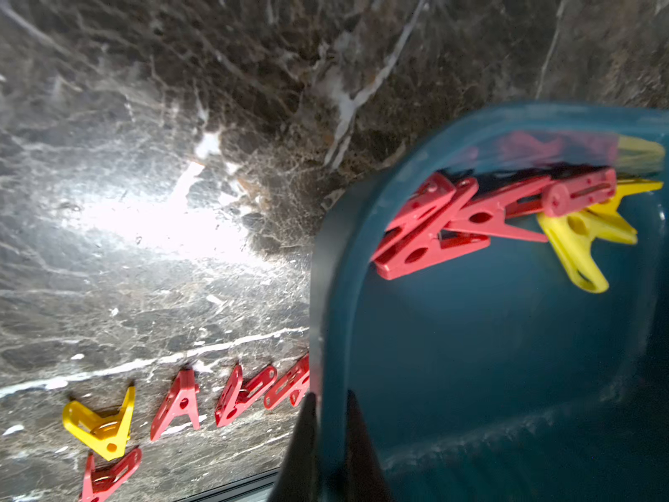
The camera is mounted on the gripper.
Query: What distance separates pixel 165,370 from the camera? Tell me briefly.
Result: Roughly 0.164 m from the viewpoint.
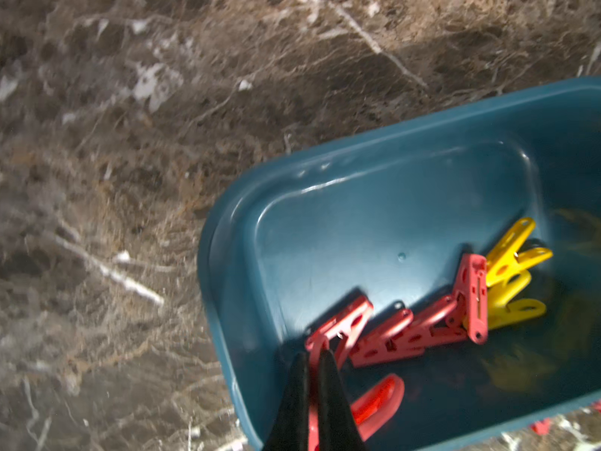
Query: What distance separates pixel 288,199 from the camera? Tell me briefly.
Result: Roughly 0.180 m from the viewpoint.
